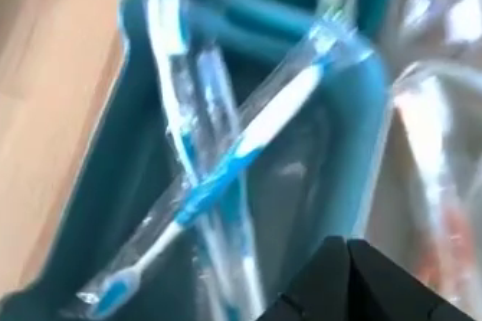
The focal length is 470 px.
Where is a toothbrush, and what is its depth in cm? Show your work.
Location: (120, 285)
Edges: (90, 319), (323, 64)
Size in the image = sqrt((323 - 90)^2 + (319 - 64)^2) = 345 px
Physical size: about 17.4 cm
Depth = focal length * physical size / size in the image = 470 * 17.4 / 345 = 23.7 cm
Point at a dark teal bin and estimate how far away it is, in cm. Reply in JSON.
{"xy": [315, 170], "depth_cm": 30.0}
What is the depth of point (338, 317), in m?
0.069
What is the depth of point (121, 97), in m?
0.252
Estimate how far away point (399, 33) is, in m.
0.261
